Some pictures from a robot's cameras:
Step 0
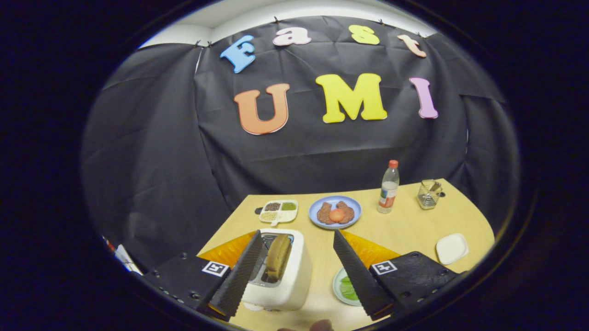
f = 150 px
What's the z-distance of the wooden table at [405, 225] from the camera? 393 mm
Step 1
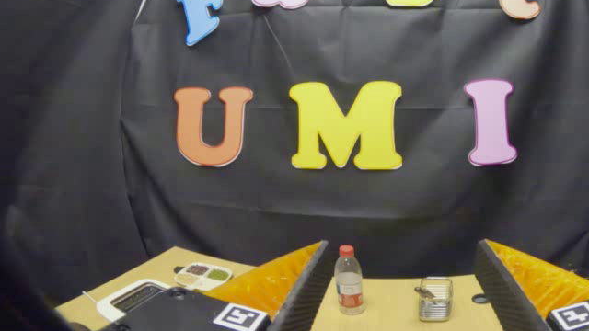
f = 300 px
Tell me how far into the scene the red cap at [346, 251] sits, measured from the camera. 629 mm
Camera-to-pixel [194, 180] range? 1088 mm
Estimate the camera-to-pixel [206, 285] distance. 789 mm
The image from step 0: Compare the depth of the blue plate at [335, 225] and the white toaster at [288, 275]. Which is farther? the blue plate
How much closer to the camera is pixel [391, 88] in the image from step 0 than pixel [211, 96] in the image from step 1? 461 mm
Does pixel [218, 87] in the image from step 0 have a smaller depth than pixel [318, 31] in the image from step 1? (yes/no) yes
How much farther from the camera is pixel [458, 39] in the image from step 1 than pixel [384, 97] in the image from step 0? 137 mm
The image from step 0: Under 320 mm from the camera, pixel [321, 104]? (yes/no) no
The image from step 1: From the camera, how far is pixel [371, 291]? 762 mm
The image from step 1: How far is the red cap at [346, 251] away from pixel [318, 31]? 777 mm
